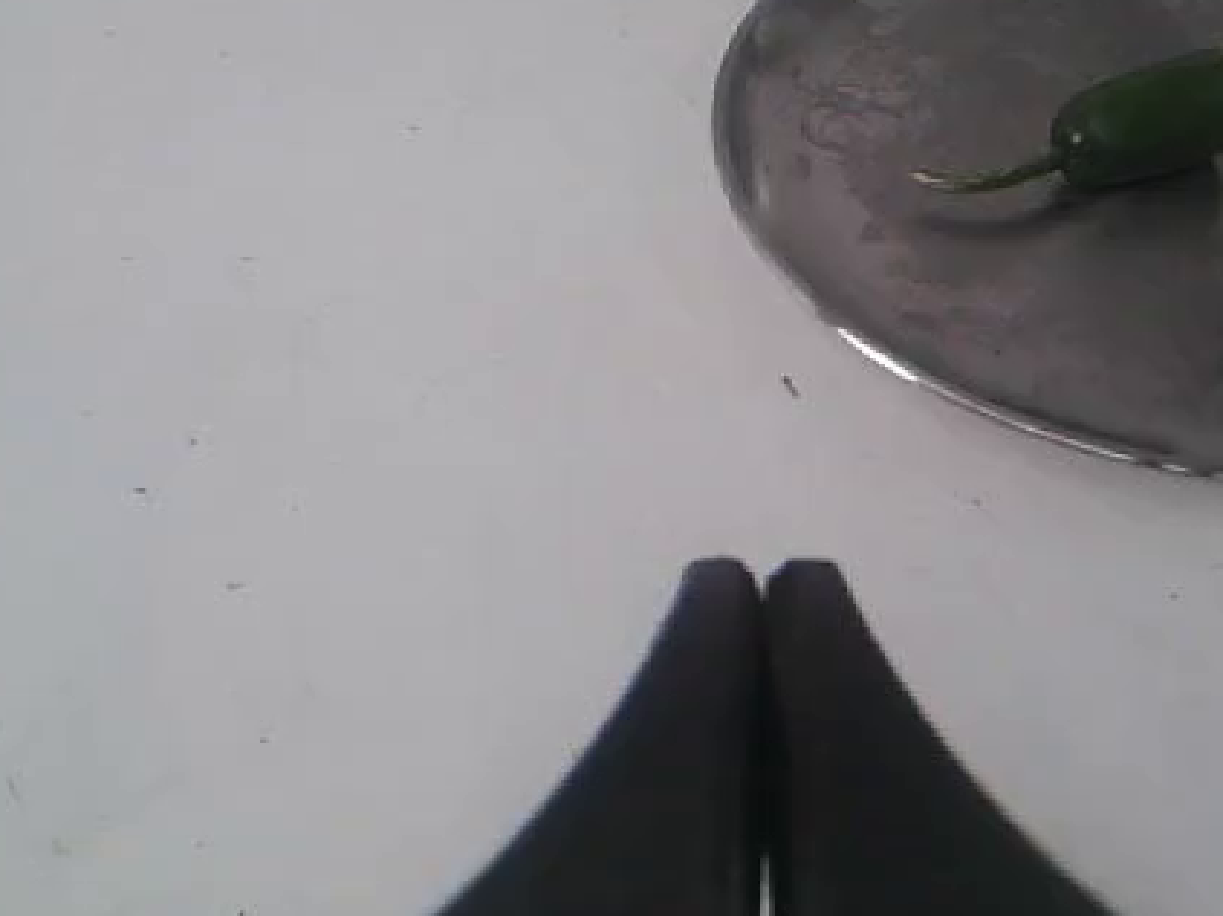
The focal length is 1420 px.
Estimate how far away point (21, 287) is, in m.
0.36
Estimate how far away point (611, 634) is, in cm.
27.1
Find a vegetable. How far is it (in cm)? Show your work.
Position in the image: (1160, 119)
Edge pixels: (1067, 102), (1096, 190)
Apparent size = sqrt((1096 - 1067)**2 + (190 - 102)**2) = 93 px
Real size ~ 2.4 cm
Distance = focal length * real size / apparent size = 1420 * 2.4 / 93 = 36.6 cm
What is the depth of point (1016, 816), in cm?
24.0
